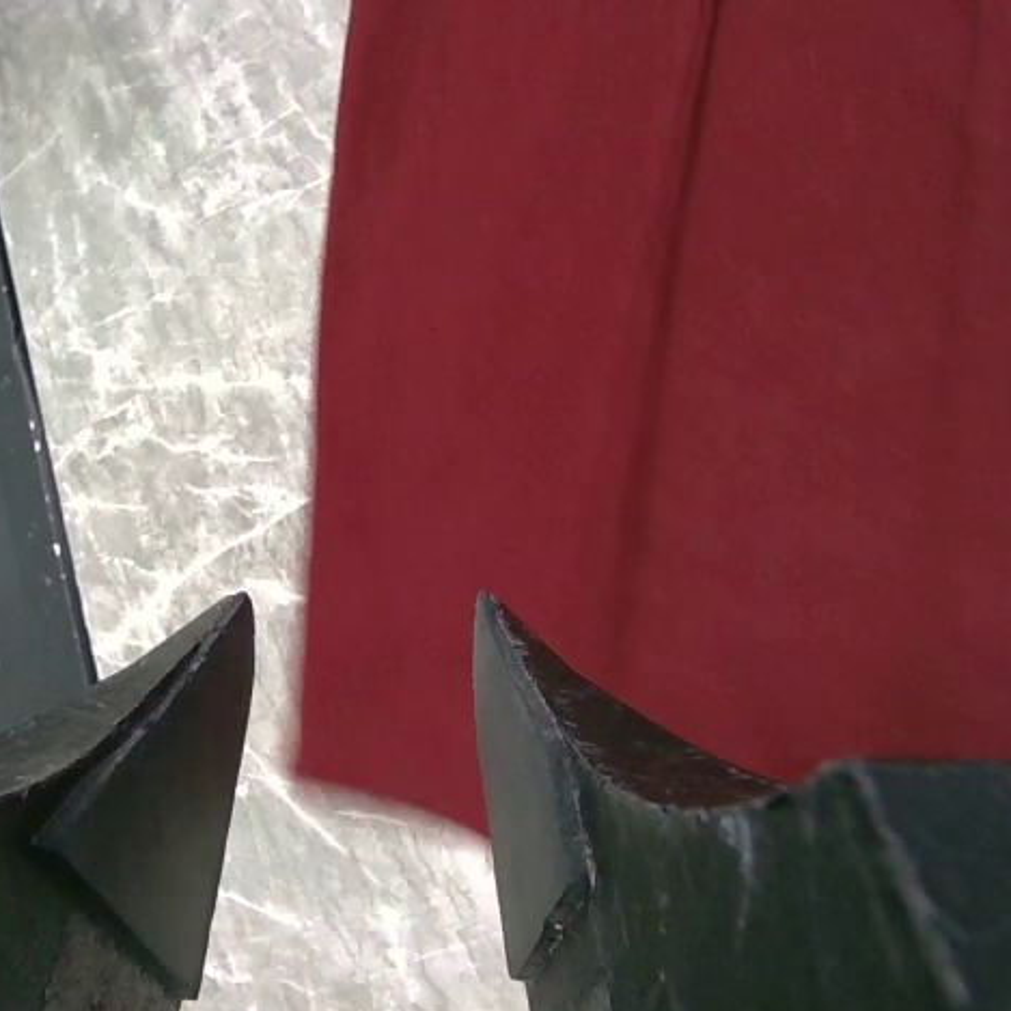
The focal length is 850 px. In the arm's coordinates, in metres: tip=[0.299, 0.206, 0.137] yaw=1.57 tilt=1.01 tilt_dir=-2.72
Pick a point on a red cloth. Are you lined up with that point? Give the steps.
Red cloth: at (690, 322)
Going straight down, the gripper lands at: (598, 578)
Offset right in the image ≈ 0.026 m
Offset up in the image ≈ 0.072 m
Image right, in the arm's axes = (cos(yaw), sin(yaw)) = (cos(1.57), sin(1.57)) = (0.001, 1.000)
Image up, in the arm's axes = (-sin(yaw), cos(yaw)) = (-1.000, 0.001)
Move = offset right × image right + offset up × image up = 0.026 × (0.001, 1.000) + 0.072 × (-1.000, 0.001) = (-0.072, 0.026) m
Target = tip + move = (0.299, 0.206) + (-0.072, 0.026) = (0.227, 0.232) m
Distance to move = √((-0.072)² + 0.026²) = 0.077 m
Lined up (within 0.02 m)? 0.077 ≥ 0.02, so no
